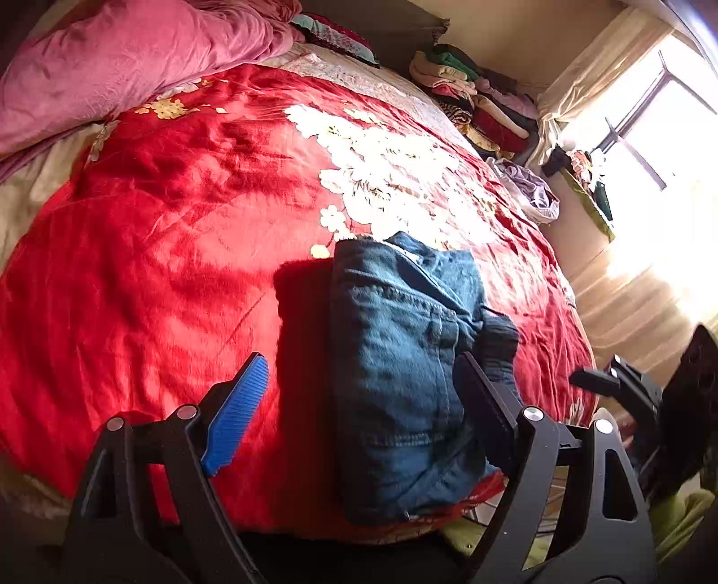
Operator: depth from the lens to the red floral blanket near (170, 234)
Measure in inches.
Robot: About 6.7 in
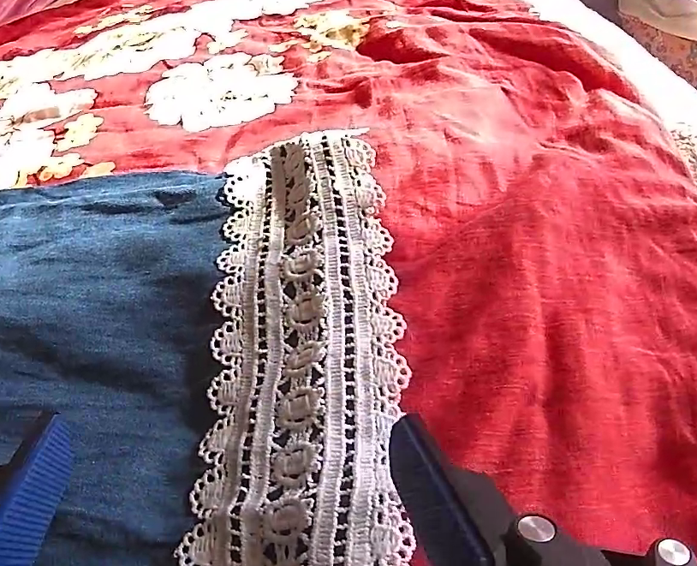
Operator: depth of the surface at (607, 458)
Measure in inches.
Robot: About 6.2 in
